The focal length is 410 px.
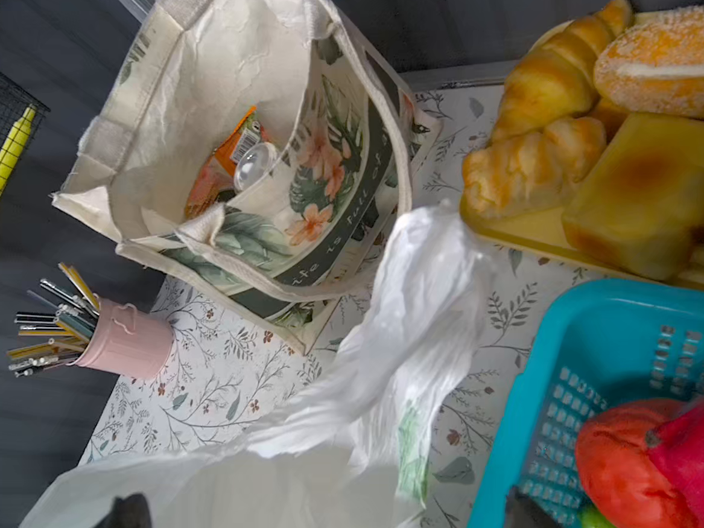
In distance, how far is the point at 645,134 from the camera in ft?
0.980

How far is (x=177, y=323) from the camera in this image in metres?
0.606

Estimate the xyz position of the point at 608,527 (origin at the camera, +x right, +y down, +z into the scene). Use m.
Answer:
(0.155, 0.151, 0.248)

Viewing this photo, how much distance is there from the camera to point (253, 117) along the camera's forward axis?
44.4cm

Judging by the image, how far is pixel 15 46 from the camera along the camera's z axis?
52.3 cm

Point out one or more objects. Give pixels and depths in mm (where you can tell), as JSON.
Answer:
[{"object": "orange packet", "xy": [234, 146]}, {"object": "cream canvas tote", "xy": [222, 90], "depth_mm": 432}, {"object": "loose handle", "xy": [423, 285]}]

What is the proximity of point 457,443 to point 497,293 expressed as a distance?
4.97 inches

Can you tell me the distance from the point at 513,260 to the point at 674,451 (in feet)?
0.668

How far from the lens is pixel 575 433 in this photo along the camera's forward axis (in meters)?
0.256

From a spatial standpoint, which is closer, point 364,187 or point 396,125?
point 396,125

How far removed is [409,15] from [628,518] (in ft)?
1.584

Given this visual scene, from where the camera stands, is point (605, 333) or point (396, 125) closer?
point (605, 333)

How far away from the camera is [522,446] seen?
219 millimetres

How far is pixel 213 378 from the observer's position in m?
0.517

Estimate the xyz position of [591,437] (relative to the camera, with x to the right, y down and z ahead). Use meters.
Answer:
(0.135, 0.093, 0.235)

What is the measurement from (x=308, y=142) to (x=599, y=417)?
23.0cm

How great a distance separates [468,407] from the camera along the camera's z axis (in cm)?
34.2
